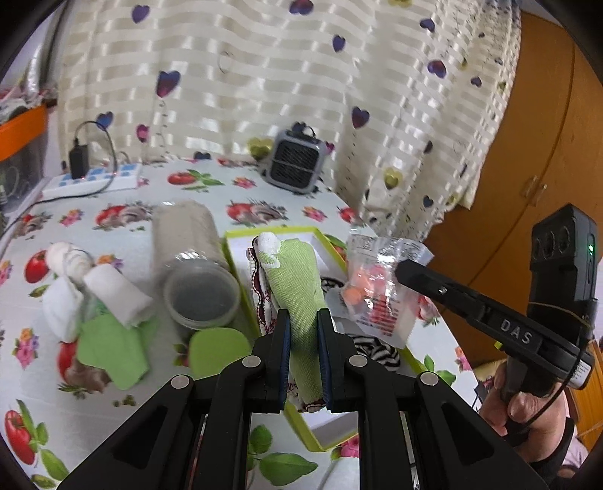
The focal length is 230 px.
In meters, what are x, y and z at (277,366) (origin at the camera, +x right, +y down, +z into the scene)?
(-0.009, 0.040, 0.077)

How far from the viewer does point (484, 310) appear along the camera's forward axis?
0.092m

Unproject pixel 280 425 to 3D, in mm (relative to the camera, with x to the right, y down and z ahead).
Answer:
(-19, 157, 173)

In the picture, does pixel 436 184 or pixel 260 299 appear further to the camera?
pixel 436 184

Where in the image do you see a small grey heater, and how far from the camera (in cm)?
[298, 160], 47.1 cm

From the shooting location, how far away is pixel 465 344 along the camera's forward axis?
81.7 centimetres

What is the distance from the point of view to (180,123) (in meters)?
0.420

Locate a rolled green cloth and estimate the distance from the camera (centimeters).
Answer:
(298,279), 12.6 centimeters

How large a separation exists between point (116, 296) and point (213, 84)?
1.515 feet

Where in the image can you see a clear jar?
[202,297]

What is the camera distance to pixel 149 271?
0.823 ft

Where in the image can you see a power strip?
[94, 181]

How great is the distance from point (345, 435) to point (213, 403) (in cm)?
18.2

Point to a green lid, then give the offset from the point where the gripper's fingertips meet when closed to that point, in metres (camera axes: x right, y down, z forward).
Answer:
[219, 349], offset (-0.062, 0.035, 0.027)

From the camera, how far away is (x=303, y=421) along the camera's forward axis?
155 mm

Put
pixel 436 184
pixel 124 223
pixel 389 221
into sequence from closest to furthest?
1. pixel 124 223
2. pixel 436 184
3. pixel 389 221

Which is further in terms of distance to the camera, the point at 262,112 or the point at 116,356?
the point at 262,112

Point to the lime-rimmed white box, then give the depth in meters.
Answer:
[241, 236], 0.315 meters

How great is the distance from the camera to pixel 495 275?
2.326ft

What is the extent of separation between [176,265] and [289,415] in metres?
0.179

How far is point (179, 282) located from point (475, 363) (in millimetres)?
1177

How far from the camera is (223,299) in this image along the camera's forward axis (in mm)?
197

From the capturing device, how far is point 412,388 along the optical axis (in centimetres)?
6.3
